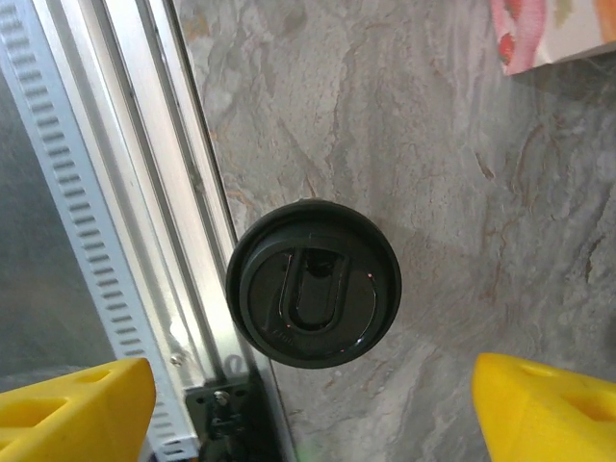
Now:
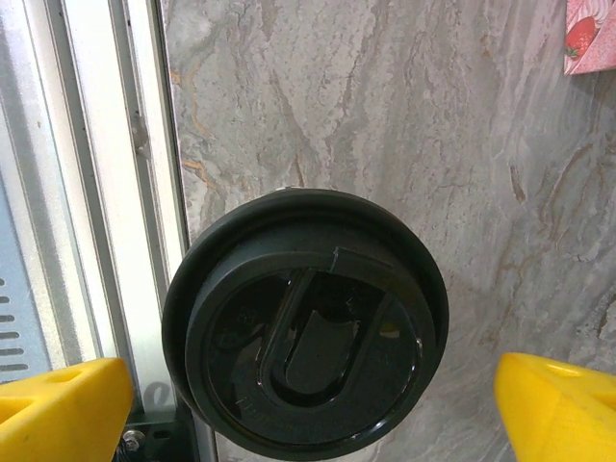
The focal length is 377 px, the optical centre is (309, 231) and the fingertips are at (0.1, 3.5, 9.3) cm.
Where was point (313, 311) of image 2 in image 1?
[305, 271]
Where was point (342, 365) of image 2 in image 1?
[330, 302]
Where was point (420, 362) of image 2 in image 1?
[377, 295]
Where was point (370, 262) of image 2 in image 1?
[330, 239]
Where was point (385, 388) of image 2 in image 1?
[361, 315]
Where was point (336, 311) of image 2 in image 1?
[320, 270]
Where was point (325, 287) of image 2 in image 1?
[311, 257]
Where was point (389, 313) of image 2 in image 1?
[350, 268]
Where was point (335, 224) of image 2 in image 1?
[313, 221]
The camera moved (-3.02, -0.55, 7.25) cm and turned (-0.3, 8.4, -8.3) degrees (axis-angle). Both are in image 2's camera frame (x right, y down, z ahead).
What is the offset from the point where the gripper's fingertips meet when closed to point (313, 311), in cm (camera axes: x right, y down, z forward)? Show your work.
Match in image 1: (305, 271)
Lens distortion: small
Corrected for the turn = (305, 271) rotated by (0.3, -8.4, 8.3) degrees = (244, 264)
Parallax in x = 244 - 313 = -69 px
Pixels from centre = 244 - 309 = -65 px
Depth = (focal length * move right - pixels from centre * move ahead) / parallax = (377 * (-3.02) - (-65) * 7.25) / (-69) = (-1138.54 - (-471.25)) / (-69) = -667.29 / (-69) = 9.7 cm
Right of the camera = (x - centre x) * depth / focal length = (313 - 309) * 9.7 / 377 = 0.1 cm
Down from the camera = (y - centre y) * depth / focal length = (311 - 231) * 9.7 / 377 = 2.1 cm
Offset = (right, down, depth) - fingertips = (0.1, 2.1, 9.7) - (0.1, 3.5, 9.3) = (0.0, -1.4, 0.4) cm
Between the fingers? maybe
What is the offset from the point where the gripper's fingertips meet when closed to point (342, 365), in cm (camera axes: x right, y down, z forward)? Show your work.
Match in image 1: (330, 302)
Lens distortion: small
Corrected for the turn = (330, 302) rotated by (0.3, -8.4, 8.3) degrees = (264, 299)
Parallax in x = 264 - 342 = -78 px
Pixels from centre = 264 - 309 = -45 px
Depth = (focal length * move right - pixels from centre * move ahead) / parallax = (377 * (-3.02) - (-45) * 7.25) / (-78) = (-1138.54 - (-326.25)) / (-78) = -812.29 / (-78) = 10.4 cm
Right of the camera = (x - centre x) * depth / focal length = (342 - 309) * 10.4 / 377 = 0.9 cm
Down from the camera = (y - centre y) * depth / focal length = (365 - 231) * 10.4 / 377 = 3.7 cm
Offset = (right, down, depth) - fingertips = (0.9, 3.7, 10.4) - (0.1, 3.5, 9.3) = (0.8, 0.2, 1.1) cm
Between the fingers? maybe
